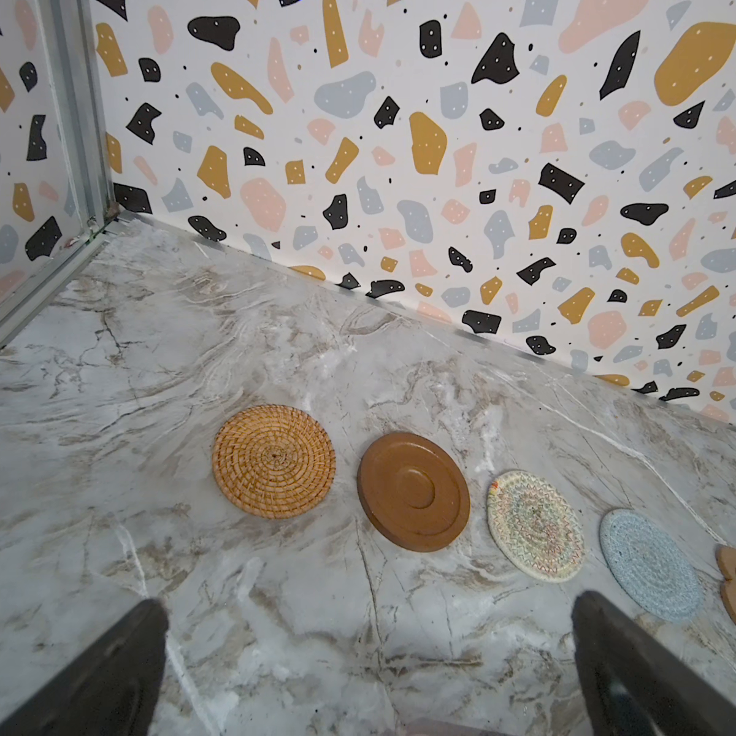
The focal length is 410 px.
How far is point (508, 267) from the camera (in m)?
0.55
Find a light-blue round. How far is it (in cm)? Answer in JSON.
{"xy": [654, 573], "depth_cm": 41.4}
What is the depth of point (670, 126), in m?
0.43
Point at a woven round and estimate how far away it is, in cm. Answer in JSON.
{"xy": [273, 466], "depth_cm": 35.8}
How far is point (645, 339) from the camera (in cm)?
60.4
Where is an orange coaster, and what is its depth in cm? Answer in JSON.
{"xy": [413, 489], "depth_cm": 38.6}
